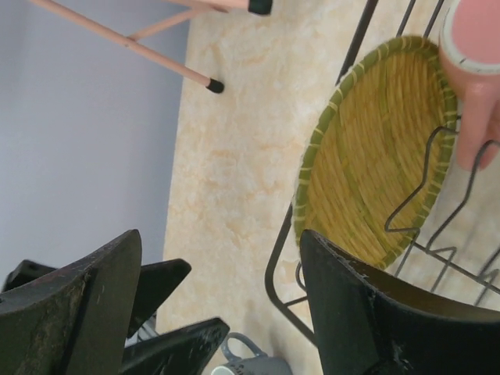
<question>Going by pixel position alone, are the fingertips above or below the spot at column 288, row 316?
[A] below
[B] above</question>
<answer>B</answer>
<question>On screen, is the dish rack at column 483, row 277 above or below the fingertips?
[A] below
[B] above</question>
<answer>A</answer>
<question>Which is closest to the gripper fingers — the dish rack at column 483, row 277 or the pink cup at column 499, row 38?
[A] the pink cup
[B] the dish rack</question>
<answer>A</answer>
